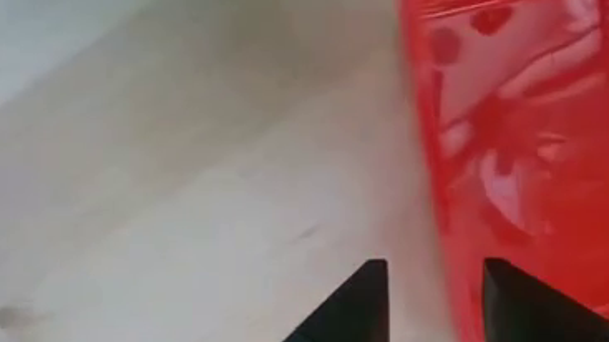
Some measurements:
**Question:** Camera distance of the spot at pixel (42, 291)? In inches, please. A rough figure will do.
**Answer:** 7 in

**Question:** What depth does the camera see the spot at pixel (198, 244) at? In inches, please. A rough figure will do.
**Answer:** 7 in

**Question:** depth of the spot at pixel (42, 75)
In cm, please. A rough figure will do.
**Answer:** 17 cm

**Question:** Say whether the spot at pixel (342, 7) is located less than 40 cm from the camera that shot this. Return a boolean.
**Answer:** True

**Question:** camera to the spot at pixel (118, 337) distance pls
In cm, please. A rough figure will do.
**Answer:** 19 cm

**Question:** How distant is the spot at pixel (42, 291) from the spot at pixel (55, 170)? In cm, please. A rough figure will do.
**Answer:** 4 cm

